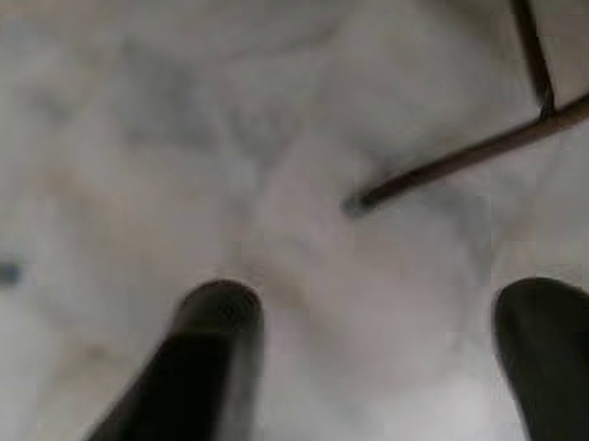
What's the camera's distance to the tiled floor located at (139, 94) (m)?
Roughly 0.809 meters.
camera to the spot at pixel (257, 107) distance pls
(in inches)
Roughly 30.3 inches.
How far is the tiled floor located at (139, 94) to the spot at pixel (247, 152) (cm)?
Roughly 18.9 centimeters.
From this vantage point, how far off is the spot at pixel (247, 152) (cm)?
Roughly 74.0 centimeters.
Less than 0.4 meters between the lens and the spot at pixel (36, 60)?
No.
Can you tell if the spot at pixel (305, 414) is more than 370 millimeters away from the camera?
Yes.
